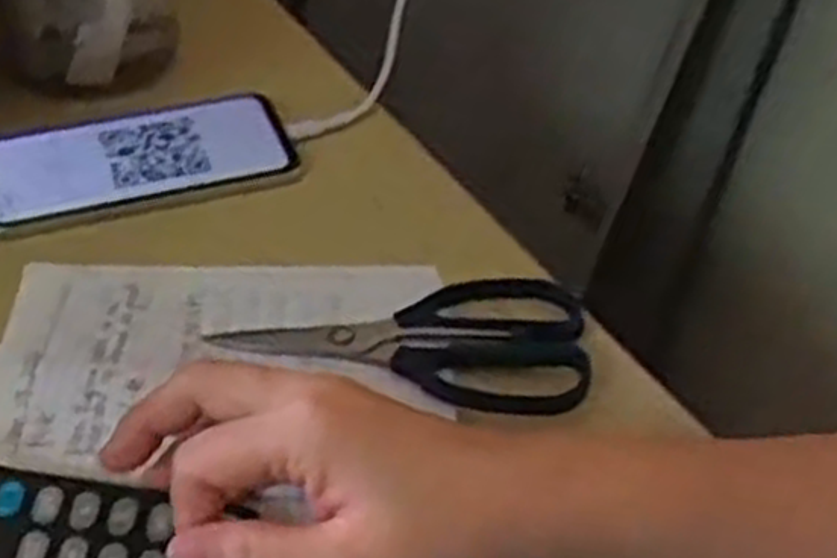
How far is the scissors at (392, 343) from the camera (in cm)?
51.6
